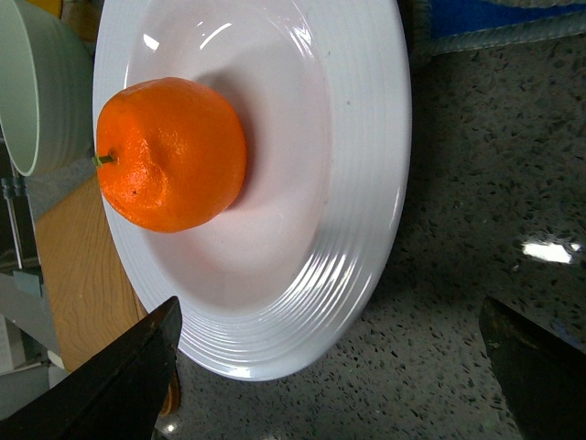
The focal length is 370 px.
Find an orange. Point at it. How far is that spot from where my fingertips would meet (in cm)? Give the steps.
Where the fingertips would meet: at (322, 306), depth ≈ 10.0 cm
Orange: at (169, 133), depth ≈ 15.0 cm
Forward = object depth − fingertip depth = 15.0 − 10.0 = 5.0 cm
Right of the fingertips ≈ -5.9 cm
Down from the fingertips ≈ -6.0 cm
Total distance = √(forward² + right² + down²) = √(5.0² + (-5.9)² + (-6.0)²) = 9.8 cm
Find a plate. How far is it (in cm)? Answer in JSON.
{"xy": [271, 280], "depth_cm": 16.8}
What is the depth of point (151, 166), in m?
0.151
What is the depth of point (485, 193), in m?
0.118
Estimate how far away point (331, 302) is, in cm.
12.8
